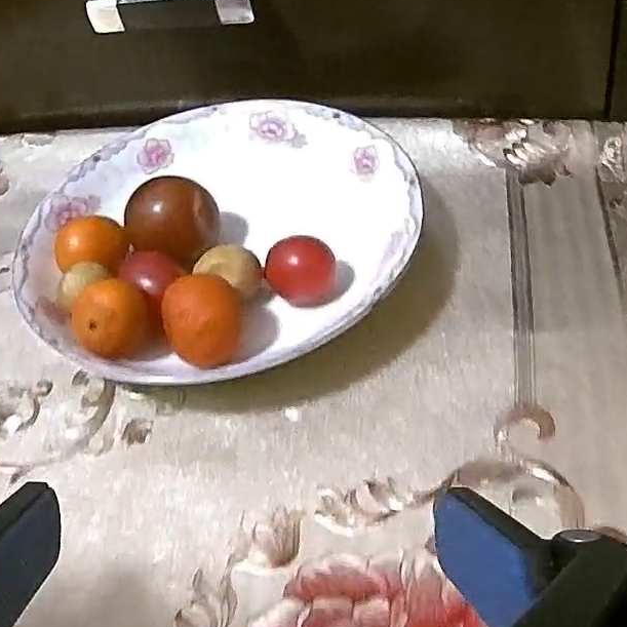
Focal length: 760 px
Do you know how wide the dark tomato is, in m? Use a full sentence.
The breadth of the dark tomato is about 0.042 m.
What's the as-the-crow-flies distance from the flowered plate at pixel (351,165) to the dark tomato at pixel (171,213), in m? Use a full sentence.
The distance from the flowered plate to the dark tomato is 0.091 m.
